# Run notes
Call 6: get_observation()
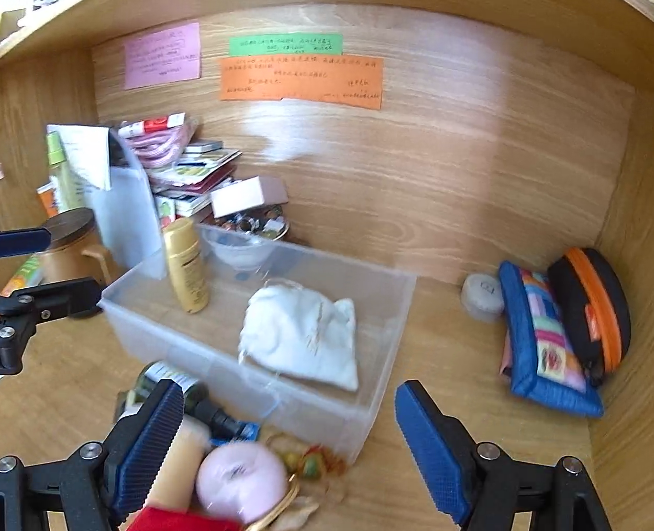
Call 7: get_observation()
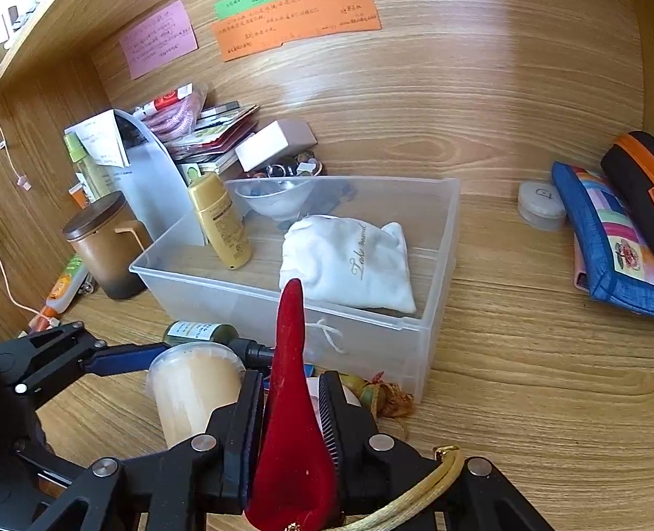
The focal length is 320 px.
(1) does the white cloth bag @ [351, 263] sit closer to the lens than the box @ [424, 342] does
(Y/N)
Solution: N
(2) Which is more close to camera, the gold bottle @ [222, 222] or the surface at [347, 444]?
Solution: the surface at [347, 444]
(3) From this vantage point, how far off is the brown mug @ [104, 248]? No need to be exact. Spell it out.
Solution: thirty centimetres
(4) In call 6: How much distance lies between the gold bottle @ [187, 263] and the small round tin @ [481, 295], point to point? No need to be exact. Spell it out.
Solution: thirty-four centimetres
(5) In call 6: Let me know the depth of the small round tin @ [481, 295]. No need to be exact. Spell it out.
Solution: thirty-six centimetres
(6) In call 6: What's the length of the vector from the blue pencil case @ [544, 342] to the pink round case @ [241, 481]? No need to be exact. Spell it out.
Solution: twenty-eight centimetres
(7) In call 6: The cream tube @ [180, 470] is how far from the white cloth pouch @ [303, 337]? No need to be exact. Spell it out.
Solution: fourteen centimetres
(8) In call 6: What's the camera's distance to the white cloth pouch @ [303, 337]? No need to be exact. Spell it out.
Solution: twenty-five centimetres
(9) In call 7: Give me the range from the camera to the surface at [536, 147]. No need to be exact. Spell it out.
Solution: thirty centimetres
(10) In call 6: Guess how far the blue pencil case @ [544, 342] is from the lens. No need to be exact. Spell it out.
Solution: twenty-five centimetres
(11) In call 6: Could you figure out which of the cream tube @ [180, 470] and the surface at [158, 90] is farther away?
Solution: the surface at [158, 90]
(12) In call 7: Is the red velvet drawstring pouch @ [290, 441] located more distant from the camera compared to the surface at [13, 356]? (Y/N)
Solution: N
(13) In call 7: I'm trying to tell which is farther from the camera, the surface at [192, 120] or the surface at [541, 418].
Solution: the surface at [192, 120]
